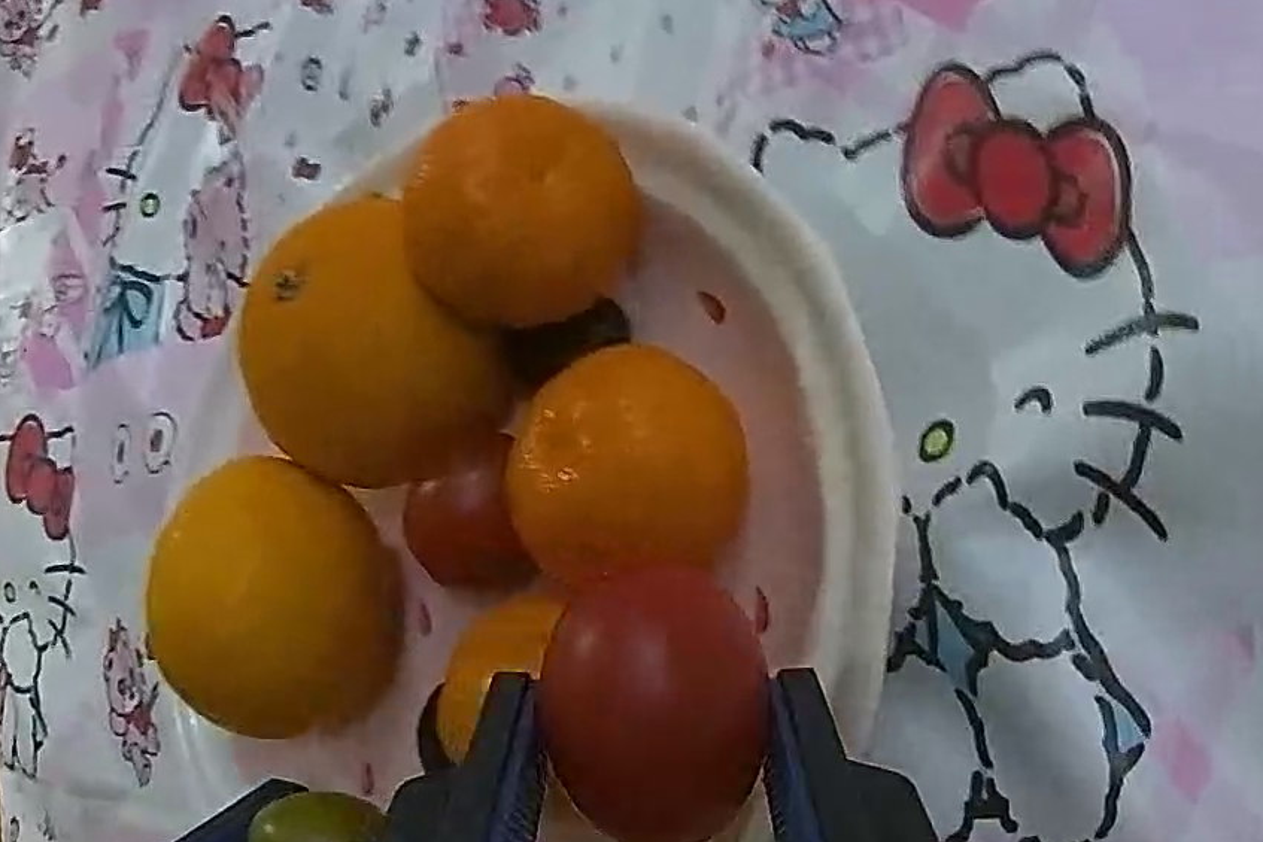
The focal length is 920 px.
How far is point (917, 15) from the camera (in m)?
0.151
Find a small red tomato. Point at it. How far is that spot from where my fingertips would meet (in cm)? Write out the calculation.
Where the fingertips would meet: at (662, 722), depth ≈ 12.9 cm
Small red tomato: at (653, 669), depth ≈ 11.2 cm
Ahead = object depth − fingertip depth = 11.2 − 12.9 = -1.7 cm
Right of the fingertips ≈ -0.1 cm
Down from the fingertips ≈ -1.2 cm
Distance = √(ahead² + right² + down²) = √((-1.7)² + (-0.1)² + (-1.2)²) = 2.1 cm
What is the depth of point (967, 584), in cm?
13.3
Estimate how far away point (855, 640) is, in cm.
12.9
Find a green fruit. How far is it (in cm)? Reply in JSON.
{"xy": [297, 830], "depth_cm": 16.3}
